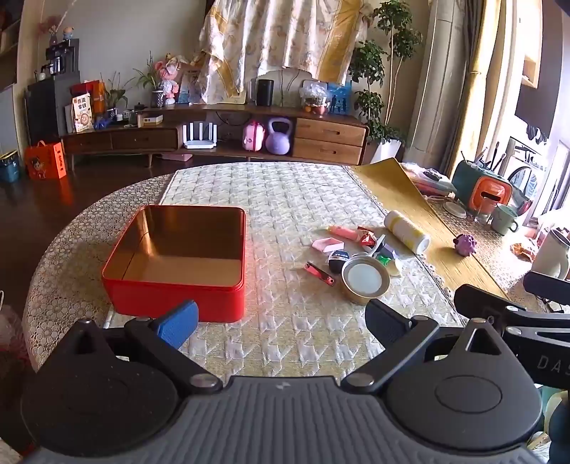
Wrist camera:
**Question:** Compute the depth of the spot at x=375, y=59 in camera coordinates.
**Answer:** ~58.8 inches

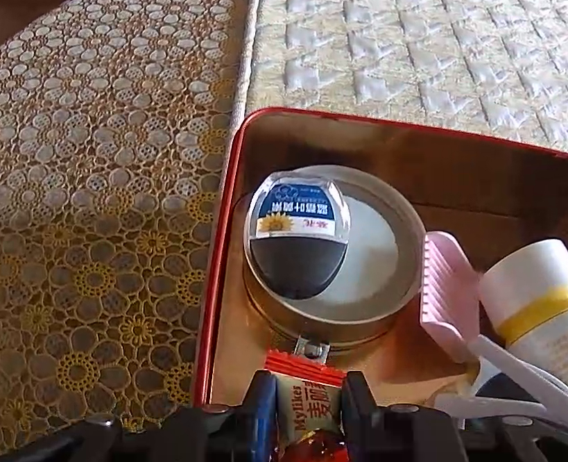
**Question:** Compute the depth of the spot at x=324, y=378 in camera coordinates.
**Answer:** ~5.5 inches

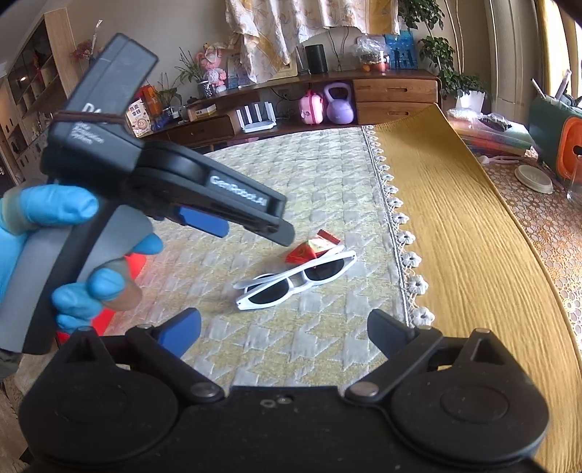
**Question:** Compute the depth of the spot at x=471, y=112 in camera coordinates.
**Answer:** ~16.5 inches

